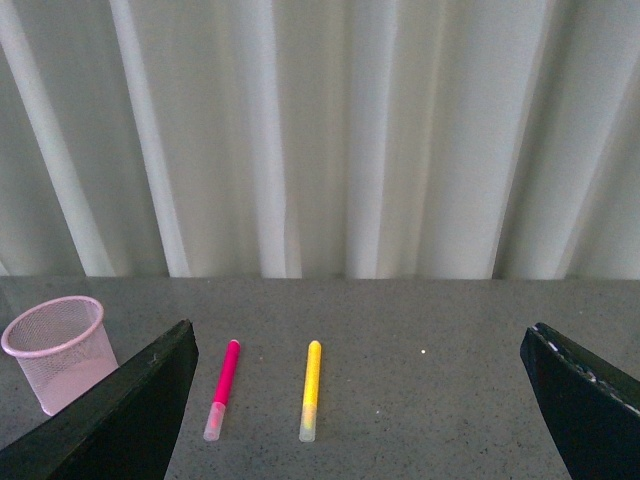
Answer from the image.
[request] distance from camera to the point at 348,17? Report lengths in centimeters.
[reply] Somewhere near 51 centimeters.
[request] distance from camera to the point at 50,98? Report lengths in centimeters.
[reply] Somewhere near 50 centimeters.
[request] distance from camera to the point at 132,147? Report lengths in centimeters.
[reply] Somewhere near 60 centimeters.
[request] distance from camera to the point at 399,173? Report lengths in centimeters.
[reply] Somewhere near 58 centimeters.
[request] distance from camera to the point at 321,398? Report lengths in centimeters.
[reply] Somewhere near 44 centimeters.
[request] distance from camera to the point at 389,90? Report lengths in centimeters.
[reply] Somewhere near 50 centimeters.
